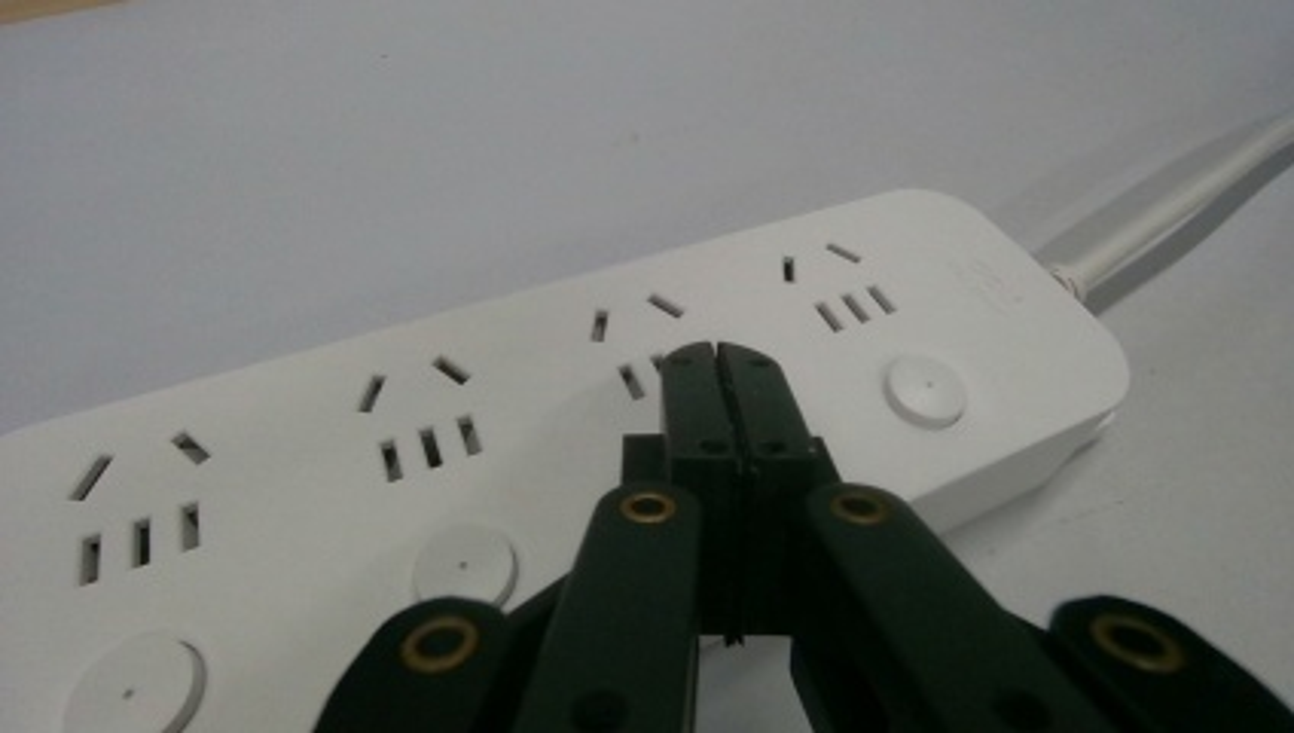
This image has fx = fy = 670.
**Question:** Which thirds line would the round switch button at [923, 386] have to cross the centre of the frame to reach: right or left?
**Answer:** left

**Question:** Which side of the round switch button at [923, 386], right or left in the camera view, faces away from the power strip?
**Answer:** right

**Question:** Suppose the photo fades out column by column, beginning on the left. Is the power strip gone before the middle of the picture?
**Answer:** yes

